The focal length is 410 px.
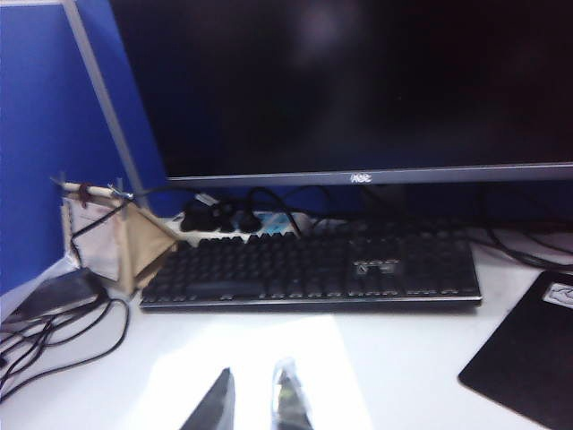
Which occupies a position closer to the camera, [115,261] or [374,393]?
[374,393]

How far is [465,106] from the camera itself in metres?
0.417

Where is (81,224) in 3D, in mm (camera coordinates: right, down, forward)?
(-342, 17, 664)

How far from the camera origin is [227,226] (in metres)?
0.685

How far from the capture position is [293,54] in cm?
45.5

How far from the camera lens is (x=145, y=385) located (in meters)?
0.443

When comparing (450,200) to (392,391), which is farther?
(450,200)

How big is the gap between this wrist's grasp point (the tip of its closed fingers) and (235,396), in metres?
0.344

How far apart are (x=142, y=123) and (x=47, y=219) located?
9.62 inches

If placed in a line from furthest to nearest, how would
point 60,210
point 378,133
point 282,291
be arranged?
1. point 60,210
2. point 282,291
3. point 378,133

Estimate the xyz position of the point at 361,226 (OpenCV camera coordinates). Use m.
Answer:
(0.097, 0.017, 0.565)

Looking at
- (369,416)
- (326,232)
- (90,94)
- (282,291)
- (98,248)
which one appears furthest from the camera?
(90,94)

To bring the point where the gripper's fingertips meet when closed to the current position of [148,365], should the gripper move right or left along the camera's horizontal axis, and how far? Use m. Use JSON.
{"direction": "left", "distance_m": 0.156}

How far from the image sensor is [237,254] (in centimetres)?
58.3

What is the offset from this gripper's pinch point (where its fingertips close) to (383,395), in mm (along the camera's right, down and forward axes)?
(93, 129, 278)

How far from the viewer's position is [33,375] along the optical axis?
0.489m

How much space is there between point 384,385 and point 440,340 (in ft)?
0.266

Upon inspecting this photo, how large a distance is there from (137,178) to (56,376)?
0.463 m

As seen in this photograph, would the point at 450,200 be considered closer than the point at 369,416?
No

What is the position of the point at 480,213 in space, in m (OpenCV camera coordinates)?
(0.267, 0.000, 0.579)

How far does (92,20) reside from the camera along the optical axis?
2.361ft

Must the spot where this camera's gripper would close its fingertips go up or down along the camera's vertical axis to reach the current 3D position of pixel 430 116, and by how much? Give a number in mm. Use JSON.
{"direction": "up", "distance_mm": 140}

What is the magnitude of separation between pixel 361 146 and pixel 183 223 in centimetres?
36.0

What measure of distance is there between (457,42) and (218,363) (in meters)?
0.412

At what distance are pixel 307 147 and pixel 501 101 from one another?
215mm

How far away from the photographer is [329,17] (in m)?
0.422

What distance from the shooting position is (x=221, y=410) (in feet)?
0.266
